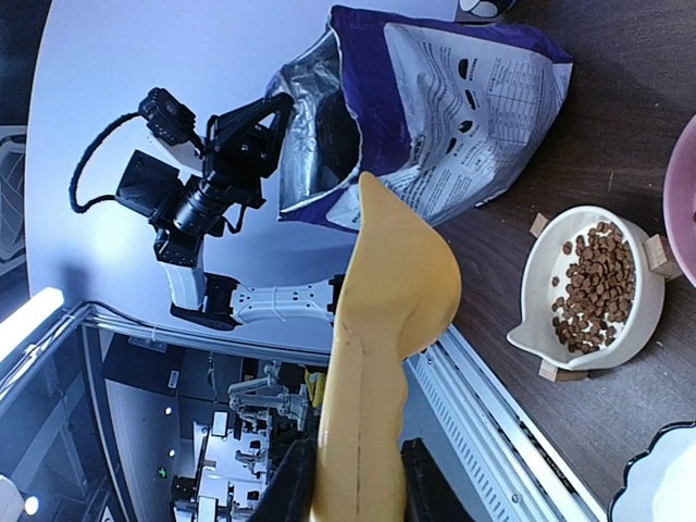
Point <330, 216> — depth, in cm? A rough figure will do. 34 centimeters
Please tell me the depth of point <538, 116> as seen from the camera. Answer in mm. 290 millimeters
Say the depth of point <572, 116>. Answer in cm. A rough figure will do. 32 centimeters
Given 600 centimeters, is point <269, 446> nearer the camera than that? Yes
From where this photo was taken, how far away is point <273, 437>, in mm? 3835 millimeters
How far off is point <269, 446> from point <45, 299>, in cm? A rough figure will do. 362 centimeters
